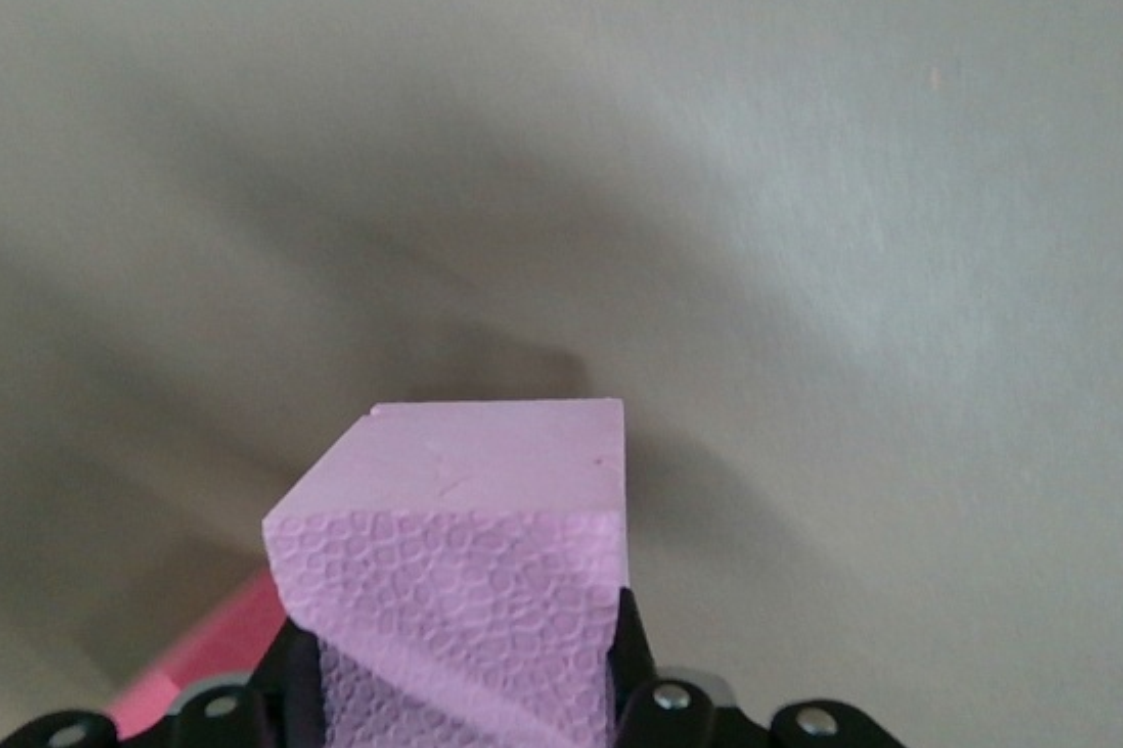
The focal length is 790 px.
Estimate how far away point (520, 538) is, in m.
0.124
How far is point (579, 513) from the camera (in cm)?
12.3
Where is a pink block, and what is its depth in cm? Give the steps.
Pixel: (448, 546)
Edge pixels: (293, 615), (614, 609)
Size in pixels = √((614 - 293)² + (615 - 609)²) = 321 px
True size ≈ 5.3 cm
Distance = focal length × true size / size in pixels = 790 × 5.3 / 321 = 13.0 cm
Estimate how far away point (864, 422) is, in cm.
20.6
